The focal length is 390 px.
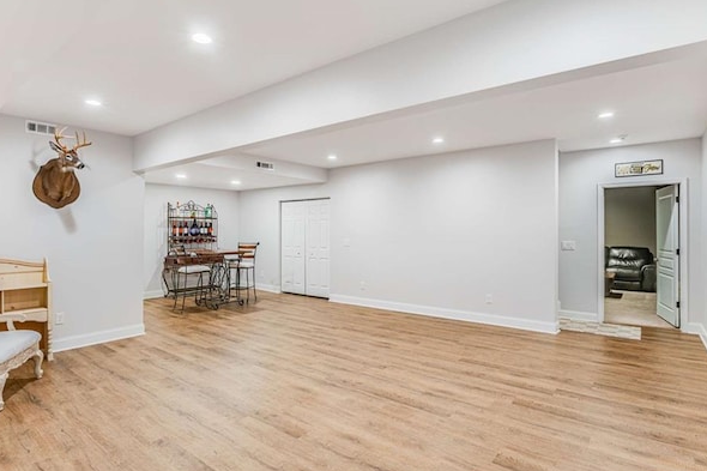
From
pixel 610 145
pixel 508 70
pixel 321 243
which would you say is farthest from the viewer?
pixel 321 243

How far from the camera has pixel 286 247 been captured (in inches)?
343

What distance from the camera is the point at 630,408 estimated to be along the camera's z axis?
2959 mm

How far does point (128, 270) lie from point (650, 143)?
724 cm

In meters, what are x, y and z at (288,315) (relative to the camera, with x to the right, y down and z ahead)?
(-1.07, 1.31, 6.31)

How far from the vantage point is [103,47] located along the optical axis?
8.41 feet

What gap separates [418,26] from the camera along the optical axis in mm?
2358

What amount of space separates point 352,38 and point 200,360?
3.42 metres

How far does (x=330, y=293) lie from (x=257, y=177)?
2.65 metres

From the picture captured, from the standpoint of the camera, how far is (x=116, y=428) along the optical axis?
262 cm

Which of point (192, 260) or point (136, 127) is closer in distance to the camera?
point (136, 127)

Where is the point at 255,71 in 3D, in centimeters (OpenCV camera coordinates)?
(-75, -126, 299)

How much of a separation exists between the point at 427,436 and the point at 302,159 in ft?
16.8

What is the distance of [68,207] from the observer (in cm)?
444

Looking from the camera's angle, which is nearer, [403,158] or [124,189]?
[124,189]

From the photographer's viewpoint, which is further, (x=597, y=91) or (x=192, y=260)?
(x=192, y=260)

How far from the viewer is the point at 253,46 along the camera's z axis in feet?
8.47

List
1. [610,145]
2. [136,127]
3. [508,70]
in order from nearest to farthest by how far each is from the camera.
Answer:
[508,70] → [136,127] → [610,145]

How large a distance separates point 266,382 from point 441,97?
2742 millimetres

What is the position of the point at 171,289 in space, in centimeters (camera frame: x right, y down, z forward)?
(-394, 117, 837)

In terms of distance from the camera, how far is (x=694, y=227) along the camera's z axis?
5.16m

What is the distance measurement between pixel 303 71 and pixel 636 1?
207cm

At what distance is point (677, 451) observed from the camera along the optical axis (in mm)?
2370
